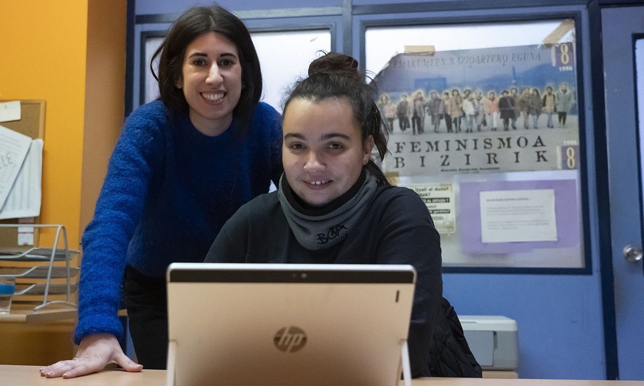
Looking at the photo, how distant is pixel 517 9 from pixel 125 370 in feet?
7.61

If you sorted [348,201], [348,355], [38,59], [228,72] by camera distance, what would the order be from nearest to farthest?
[348,355] → [348,201] → [228,72] → [38,59]

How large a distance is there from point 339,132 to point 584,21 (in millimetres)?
1964

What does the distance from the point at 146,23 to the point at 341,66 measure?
1904 mm

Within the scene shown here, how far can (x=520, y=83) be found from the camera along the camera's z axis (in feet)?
8.86

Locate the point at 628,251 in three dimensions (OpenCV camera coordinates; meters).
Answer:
(1.27, 0.24, 2.57)

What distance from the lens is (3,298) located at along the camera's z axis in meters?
1.85

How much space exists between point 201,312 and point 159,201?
88cm

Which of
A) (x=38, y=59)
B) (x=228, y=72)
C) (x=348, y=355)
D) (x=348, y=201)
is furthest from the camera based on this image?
(x=38, y=59)

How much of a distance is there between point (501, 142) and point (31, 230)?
77.6 inches

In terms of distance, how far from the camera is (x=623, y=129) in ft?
8.59

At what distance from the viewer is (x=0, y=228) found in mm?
2469

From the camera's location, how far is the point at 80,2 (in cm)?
254

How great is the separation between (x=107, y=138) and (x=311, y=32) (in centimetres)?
103

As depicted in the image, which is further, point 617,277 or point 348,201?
point 617,277

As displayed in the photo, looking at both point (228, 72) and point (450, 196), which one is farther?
point (450, 196)

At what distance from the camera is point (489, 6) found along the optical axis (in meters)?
2.72

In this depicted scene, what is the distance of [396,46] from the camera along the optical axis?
278cm

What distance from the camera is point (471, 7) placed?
2727mm

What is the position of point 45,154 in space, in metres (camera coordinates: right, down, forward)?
(-1.12, -0.16, 2.51)

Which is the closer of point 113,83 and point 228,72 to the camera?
point 228,72

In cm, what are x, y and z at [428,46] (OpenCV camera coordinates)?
(47, -65, 276)

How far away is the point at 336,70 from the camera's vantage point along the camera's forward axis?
1.31 meters
